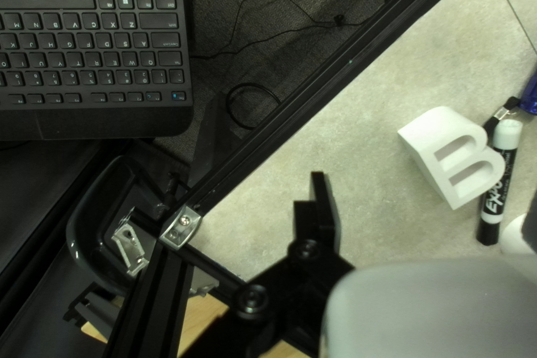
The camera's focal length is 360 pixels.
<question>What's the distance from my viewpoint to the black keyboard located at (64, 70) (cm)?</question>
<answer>Roughly 40.7 cm</answer>
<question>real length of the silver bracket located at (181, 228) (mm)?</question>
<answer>Roughly 37 mm</answer>
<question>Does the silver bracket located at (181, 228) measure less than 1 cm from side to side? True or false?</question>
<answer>False</answer>
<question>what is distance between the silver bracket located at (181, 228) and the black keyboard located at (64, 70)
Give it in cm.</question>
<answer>Roughly 24.5 cm</answer>
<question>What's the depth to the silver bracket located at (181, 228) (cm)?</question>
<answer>Roughly 31.1 cm</answer>
